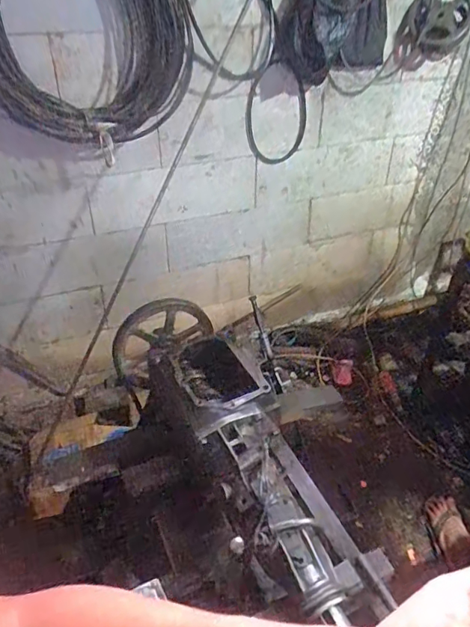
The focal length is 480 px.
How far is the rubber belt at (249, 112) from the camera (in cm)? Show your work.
Edges: (263, 72), (263, 163)
Physical size: about 29.3 cm
Size in pixels = 163 - 72 = 91 px
Distance = focal length * physical size / size in pixels = 480 * 29.3 / 91 = 154.5 cm
